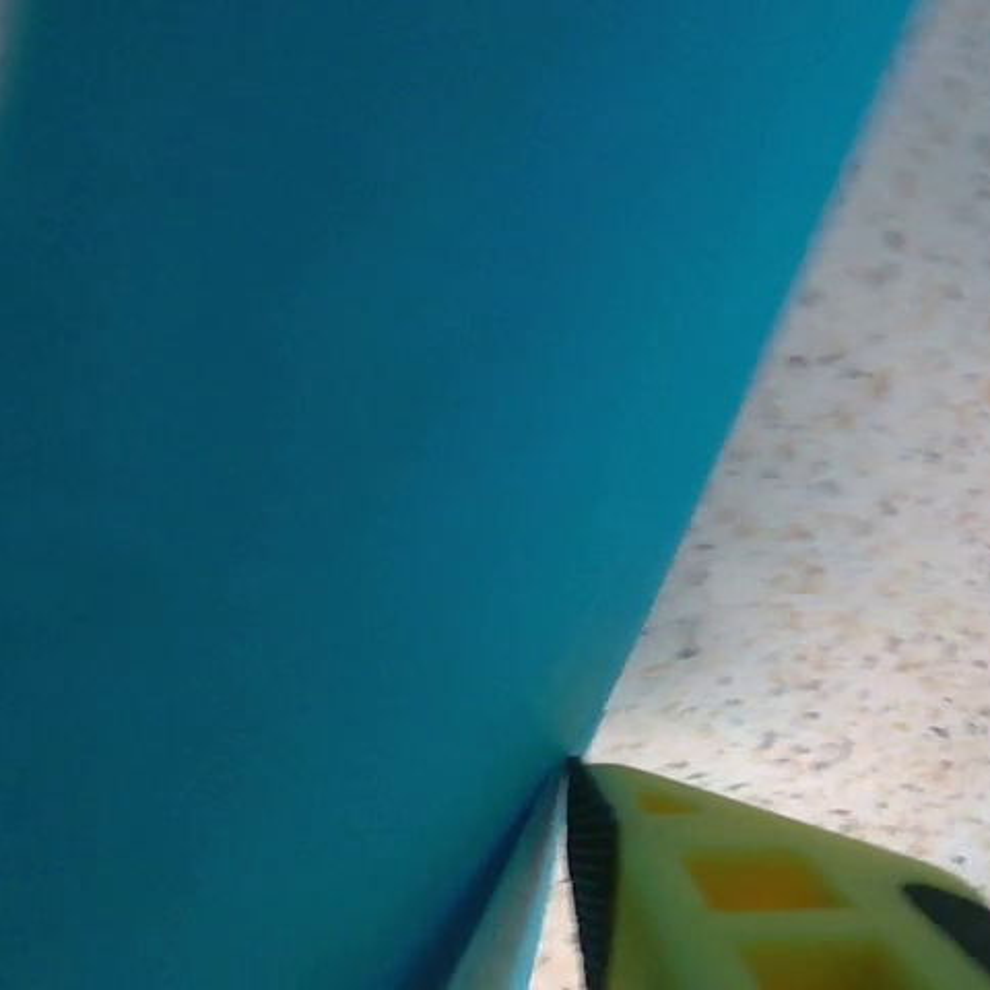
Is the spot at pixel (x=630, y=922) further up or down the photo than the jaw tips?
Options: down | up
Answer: down
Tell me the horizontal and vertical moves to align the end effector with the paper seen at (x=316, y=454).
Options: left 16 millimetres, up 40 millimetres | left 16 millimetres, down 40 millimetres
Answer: left 16 millimetres, up 40 millimetres
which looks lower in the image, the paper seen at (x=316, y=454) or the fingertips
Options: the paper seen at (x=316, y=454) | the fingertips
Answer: the fingertips
